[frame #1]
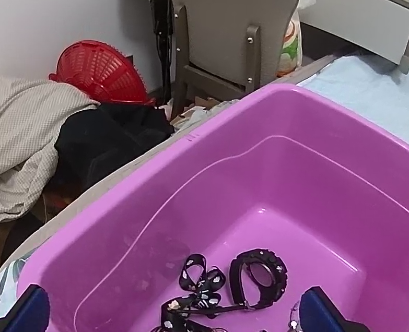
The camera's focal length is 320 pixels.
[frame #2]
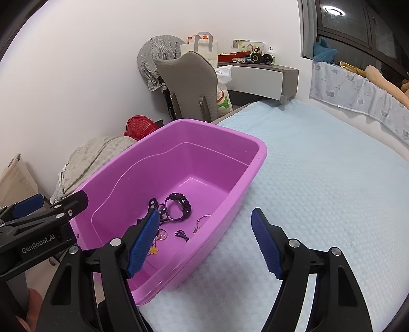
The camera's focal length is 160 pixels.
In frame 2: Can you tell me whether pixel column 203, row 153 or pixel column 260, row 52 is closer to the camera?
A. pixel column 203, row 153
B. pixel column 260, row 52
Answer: A
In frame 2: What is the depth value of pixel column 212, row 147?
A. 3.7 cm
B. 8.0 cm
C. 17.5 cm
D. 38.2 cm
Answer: D
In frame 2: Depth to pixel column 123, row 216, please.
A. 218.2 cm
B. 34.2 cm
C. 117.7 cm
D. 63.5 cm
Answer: B
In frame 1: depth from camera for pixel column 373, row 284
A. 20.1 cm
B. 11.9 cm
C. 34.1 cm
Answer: C
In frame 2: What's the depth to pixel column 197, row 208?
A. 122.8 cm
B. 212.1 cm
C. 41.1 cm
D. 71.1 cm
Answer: C
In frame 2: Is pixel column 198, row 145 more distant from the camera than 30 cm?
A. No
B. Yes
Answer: B
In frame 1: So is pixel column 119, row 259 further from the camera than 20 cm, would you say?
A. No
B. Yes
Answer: B
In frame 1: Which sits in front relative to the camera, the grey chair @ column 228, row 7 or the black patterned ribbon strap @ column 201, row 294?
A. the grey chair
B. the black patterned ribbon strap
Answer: B
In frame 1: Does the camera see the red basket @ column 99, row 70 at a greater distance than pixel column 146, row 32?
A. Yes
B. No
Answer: B
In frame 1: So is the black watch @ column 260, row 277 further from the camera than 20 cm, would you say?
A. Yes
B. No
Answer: A
